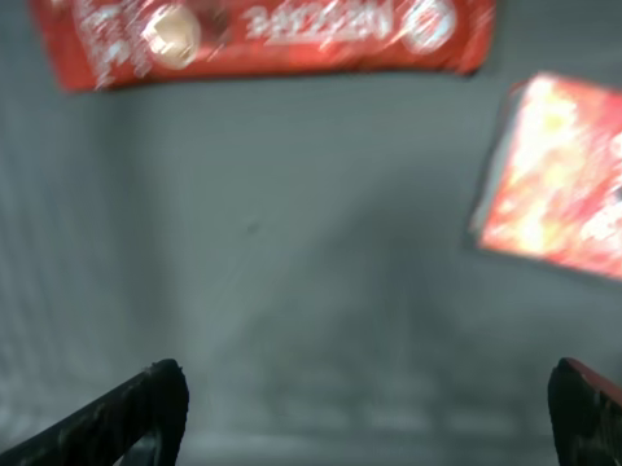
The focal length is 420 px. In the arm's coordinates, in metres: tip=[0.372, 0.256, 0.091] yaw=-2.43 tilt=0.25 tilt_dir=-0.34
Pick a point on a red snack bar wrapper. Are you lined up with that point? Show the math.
Red snack bar wrapper: pixel (122, 43)
Going straight down, the gripper lands at: (394, 275)
Offset right in the picture ≈ -0.101 m
Offset up in the picture ≈ 0.085 m
Picture right, in the arm's axes = (cos(yaw), sin(yaw)) = (cos(-2.43), sin(-2.43)) = (-0.757, -0.653)
Picture up, in the arm's axes = (-sin(yaw), cos(yaw)) = (0.653, -0.757)
Move = offset right × picture right + offset up × picture up = -0.101 × (-0.757, -0.653) + 0.085 × (0.653, -0.757) = (0.132, 0.002) m
New position = tip + move = (0.372, 0.256) + (0.132, 0.002) = (0.504, 0.258) m
Length of the move = √(0.132² + 0.002²) = 0.132 m
Lined up (within 0.02 m)? 0.132 ≥ 0.02, so no
